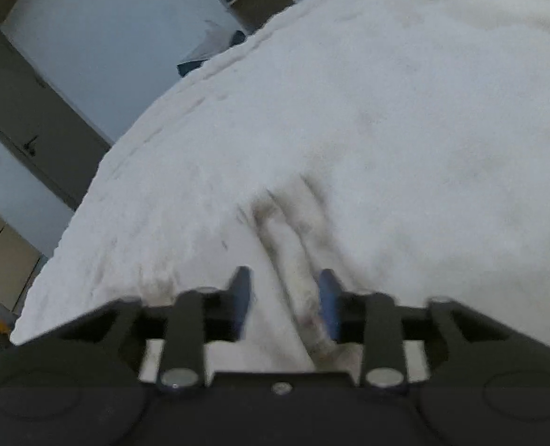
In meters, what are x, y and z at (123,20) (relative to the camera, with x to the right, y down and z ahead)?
(-1.128, -1.473, 2.088)

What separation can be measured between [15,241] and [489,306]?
2023 mm

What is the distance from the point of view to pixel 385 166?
11.12 inches

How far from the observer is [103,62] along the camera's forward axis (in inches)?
89.61

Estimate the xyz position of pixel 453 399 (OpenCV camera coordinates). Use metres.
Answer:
(0.031, 0.032, 0.050)

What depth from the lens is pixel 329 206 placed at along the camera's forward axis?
297 millimetres

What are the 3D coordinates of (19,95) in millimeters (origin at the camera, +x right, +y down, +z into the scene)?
(-2119, -1023, 2180)

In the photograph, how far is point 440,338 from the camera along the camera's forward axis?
7.3 centimetres

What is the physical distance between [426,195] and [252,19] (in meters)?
2.30

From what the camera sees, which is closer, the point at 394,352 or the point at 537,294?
the point at 394,352

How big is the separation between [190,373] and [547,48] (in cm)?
36.6

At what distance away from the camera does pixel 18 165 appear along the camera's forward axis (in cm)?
207.9

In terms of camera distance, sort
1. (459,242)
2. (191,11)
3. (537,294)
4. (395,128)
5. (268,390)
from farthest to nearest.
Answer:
1. (191,11)
2. (395,128)
3. (459,242)
4. (537,294)
5. (268,390)

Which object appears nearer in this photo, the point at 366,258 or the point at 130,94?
the point at 366,258

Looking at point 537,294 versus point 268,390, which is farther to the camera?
point 537,294

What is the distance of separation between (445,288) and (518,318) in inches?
1.95

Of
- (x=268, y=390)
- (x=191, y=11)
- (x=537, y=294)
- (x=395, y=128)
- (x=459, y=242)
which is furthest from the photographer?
(x=191, y=11)

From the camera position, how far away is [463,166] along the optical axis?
226mm

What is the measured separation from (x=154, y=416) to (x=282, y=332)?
0.20 meters

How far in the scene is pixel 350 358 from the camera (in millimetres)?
182

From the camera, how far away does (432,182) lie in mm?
238

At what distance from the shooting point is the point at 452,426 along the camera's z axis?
0.04 metres

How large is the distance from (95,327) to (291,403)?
5.5 cm
